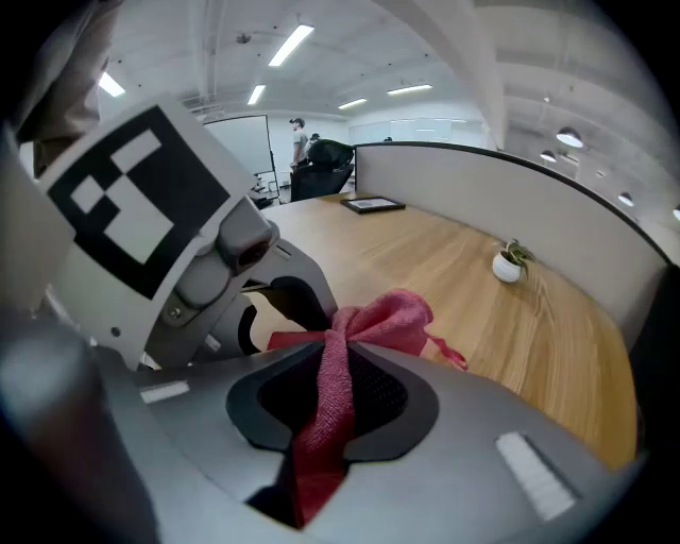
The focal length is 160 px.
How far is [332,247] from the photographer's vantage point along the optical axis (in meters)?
0.345

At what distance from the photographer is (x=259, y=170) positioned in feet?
7.310

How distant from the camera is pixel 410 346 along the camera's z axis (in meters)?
0.123

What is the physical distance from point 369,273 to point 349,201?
43.7 cm

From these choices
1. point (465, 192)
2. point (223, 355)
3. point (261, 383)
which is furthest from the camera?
point (465, 192)

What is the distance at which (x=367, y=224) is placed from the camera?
1.448ft

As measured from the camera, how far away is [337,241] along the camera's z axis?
1.195 ft

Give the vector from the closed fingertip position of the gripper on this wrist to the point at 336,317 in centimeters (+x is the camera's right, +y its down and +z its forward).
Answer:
(0.4, -1.0, 2.5)

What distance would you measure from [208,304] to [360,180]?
88.4 centimetres

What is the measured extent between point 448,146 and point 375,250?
0.483 metres

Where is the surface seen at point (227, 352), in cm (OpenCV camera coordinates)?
(-6.5, 5.0, 7.6)

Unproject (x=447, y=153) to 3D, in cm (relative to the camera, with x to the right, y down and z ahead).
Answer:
(37.0, -38.5, 41.7)

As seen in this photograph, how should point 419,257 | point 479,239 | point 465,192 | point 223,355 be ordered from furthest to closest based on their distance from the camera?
point 465,192 > point 479,239 > point 419,257 > point 223,355

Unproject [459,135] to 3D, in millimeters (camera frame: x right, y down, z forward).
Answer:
(3177, -3463, 2914)

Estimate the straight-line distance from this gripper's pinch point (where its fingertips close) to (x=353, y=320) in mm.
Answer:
29

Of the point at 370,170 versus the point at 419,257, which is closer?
the point at 419,257

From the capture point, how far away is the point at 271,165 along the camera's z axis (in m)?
2.276

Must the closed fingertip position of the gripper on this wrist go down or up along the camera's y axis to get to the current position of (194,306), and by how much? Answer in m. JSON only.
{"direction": "up", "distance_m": 0.035}

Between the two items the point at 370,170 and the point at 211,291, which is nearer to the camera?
the point at 211,291

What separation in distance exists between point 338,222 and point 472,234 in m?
0.410

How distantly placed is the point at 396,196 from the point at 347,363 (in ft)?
2.341

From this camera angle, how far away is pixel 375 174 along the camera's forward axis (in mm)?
698

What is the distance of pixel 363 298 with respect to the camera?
224 millimetres

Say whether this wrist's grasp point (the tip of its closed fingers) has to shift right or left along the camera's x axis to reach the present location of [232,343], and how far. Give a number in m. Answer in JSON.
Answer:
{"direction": "left", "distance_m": 0.056}

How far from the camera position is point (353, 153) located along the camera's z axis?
762 mm

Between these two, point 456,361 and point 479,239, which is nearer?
point 456,361

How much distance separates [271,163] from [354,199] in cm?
245.3
